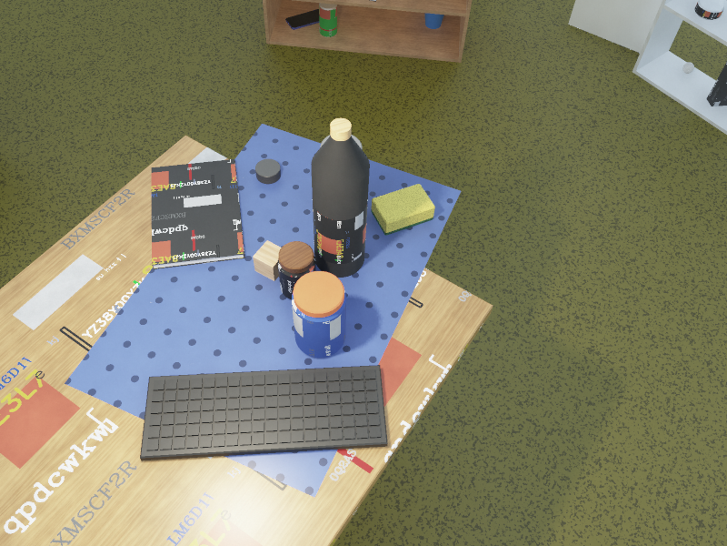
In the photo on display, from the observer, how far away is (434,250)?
2.09 metres

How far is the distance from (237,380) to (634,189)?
1.65m

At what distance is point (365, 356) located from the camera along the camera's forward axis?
1.13 metres

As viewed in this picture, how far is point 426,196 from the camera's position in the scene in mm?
1283

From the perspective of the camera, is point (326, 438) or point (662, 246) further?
point (662, 246)

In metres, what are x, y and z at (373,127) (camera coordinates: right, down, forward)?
(0.035, -0.491, 2.381)

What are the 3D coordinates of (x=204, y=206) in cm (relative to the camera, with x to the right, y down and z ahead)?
(-29.1, -12.2, 128.2)

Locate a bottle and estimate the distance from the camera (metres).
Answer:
(340, 201), 1.054 metres

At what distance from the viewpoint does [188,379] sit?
107.7 centimetres

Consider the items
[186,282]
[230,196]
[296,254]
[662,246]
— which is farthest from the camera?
[662,246]

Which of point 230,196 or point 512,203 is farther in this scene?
point 512,203

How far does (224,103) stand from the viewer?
242.7 centimetres

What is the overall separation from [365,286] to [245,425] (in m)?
0.32

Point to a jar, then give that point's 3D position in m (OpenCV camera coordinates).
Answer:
[294,265], at (-0.109, -0.012, 1.112)

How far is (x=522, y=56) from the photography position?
262.6 cm

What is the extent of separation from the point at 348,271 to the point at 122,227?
0.42 metres

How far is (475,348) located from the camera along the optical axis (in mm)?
1900

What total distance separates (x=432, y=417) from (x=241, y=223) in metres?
0.79

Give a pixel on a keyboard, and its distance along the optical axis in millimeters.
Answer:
(263,412), 1050 millimeters

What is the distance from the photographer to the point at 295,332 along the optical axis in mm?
1100
